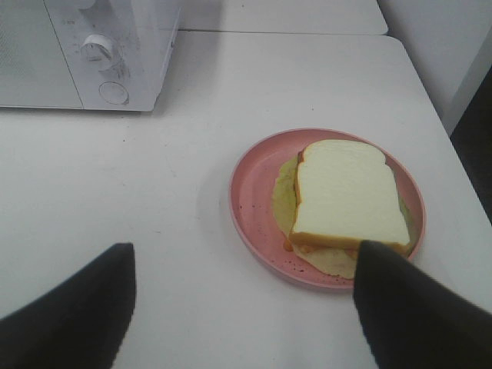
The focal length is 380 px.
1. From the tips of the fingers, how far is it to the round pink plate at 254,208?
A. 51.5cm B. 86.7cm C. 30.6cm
C
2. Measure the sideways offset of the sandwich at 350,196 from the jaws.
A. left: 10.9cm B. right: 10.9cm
B
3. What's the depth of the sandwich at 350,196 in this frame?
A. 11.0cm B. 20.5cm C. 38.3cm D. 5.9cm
C
